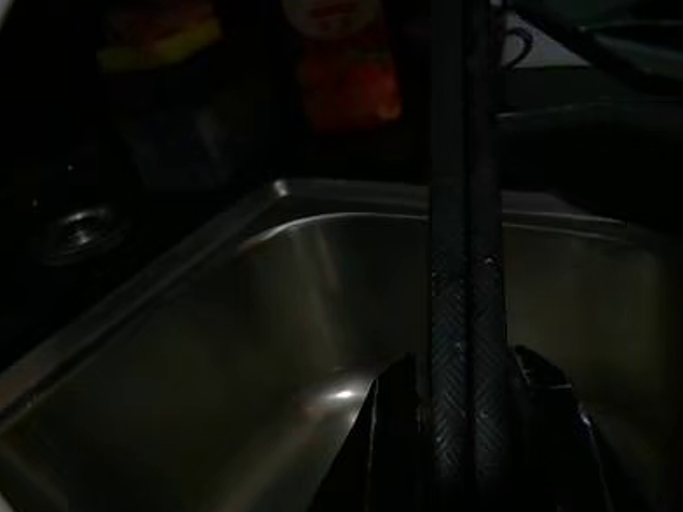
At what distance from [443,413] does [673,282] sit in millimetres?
381

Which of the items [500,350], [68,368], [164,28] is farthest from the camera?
[164,28]

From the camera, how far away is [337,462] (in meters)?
0.08

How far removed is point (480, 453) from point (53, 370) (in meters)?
0.42

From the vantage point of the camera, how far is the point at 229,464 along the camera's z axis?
53.3cm

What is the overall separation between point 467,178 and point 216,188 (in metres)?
0.50

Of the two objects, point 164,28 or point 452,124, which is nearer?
point 452,124

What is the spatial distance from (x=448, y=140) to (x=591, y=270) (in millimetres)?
386

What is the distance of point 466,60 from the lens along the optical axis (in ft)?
0.35

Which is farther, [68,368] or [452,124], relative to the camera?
[68,368]

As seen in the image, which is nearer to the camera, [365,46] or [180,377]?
[180,377]

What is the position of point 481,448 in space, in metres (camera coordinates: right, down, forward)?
(0.016, 0.022, 0.079)

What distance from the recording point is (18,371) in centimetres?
43.6

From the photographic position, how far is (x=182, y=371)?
507mm

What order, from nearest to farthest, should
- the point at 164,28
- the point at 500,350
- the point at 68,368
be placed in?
the point at 500,350 → the point at 68,368 → the point at 164,28

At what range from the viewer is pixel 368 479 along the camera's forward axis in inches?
2.98

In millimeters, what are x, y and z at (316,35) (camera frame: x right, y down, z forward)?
(-19, -176, 584)

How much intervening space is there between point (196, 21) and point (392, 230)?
0.21m

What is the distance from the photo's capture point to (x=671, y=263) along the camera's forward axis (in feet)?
1.35

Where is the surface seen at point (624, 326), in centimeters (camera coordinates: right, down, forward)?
(18.8, 4.6, 45.6)

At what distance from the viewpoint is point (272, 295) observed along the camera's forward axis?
557mm

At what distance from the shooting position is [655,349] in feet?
1.45

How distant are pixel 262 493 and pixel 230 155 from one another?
0.27 m
